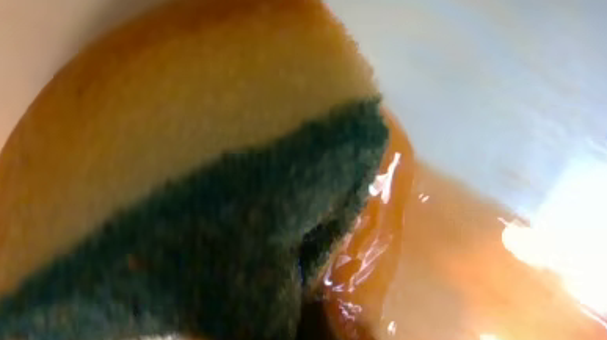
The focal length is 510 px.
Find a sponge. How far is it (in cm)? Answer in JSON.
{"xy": [173, 195], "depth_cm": 7.6}
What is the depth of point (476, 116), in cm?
8.0
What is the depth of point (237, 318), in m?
0.074
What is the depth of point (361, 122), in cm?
7.8
